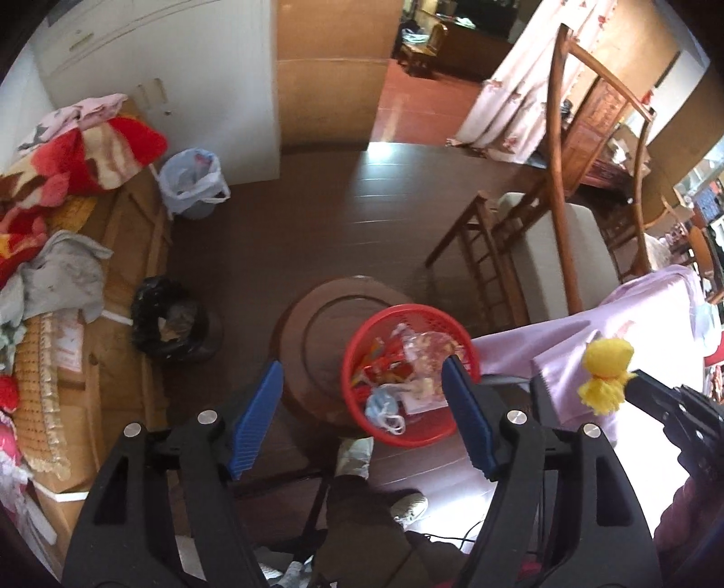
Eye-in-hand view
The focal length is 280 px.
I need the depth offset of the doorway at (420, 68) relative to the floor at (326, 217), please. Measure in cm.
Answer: 110.1 centimeters
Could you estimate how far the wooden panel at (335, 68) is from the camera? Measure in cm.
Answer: 98.3 centimeters
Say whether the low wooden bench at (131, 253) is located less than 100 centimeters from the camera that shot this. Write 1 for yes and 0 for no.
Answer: 1
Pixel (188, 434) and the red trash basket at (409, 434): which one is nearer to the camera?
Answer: Pixel (188, 434)
